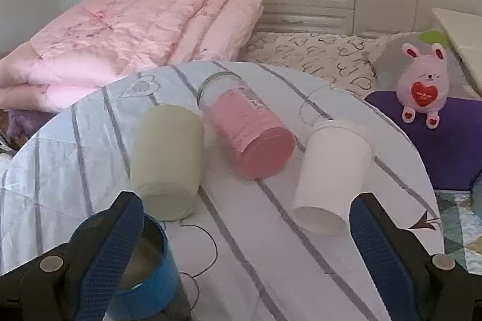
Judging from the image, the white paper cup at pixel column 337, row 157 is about 106 mm long.
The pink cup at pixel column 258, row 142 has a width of 60 mm.
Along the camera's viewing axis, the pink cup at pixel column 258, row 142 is 315 mm out.
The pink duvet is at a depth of 1129 mm.
